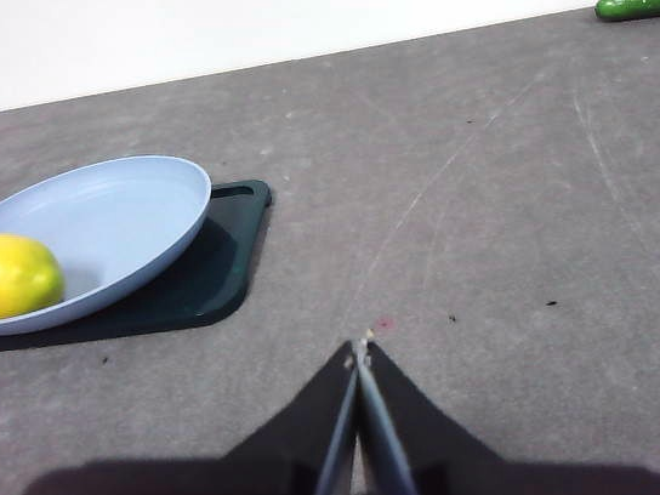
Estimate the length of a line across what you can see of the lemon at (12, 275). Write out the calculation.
Real span ≈ 4.9 cm
Edges: (12, 234), (12, 316)
Span in the image = 316 − 234 = 82 px
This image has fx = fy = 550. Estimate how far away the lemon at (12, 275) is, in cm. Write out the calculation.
Depth = focal length × real span / span in the image = 550 × 4.9 / 82 = 32.9 cm
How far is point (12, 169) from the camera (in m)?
0.580
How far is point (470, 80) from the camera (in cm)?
57.0
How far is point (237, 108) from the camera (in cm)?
61.6
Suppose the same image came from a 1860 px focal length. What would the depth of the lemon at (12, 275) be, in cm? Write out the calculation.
Depth = focal length × real span / span in the image = 1860 × 4.9 / 82 = 111.1 cm
